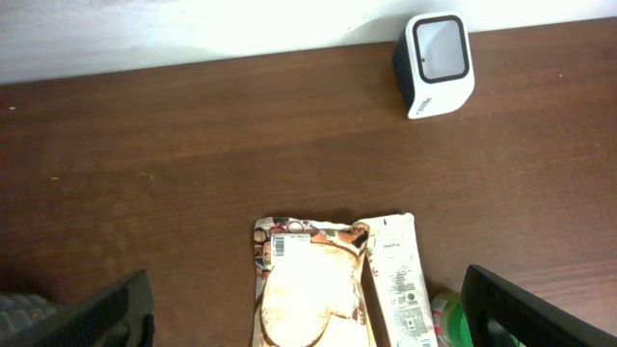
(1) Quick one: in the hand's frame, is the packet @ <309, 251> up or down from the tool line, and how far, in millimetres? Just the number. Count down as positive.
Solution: 187
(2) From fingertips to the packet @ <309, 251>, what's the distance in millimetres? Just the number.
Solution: 304
